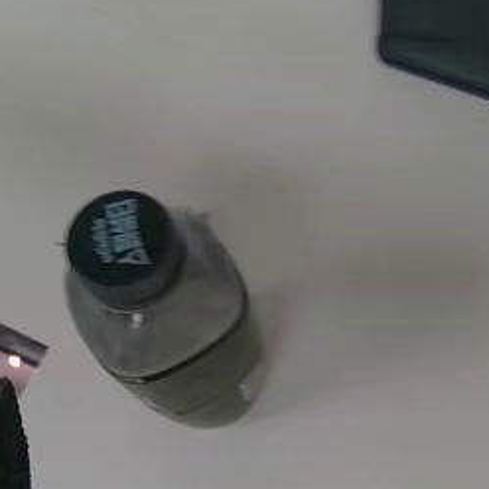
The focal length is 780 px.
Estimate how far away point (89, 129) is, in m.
0.469
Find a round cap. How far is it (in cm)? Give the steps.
Position in the image: (123, 247)
Endpoints: (85, 208), (166, 288)
Size in pixels = √((166 - 85)² + (288 - 208)²) = 114 px
True size ≈ 4.1 cm
Distance from the camera = focal length × true size / size in pixels = 780 × 4.1 / 114 = 28.1 cm
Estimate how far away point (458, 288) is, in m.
0.432
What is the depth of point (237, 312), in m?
0.309
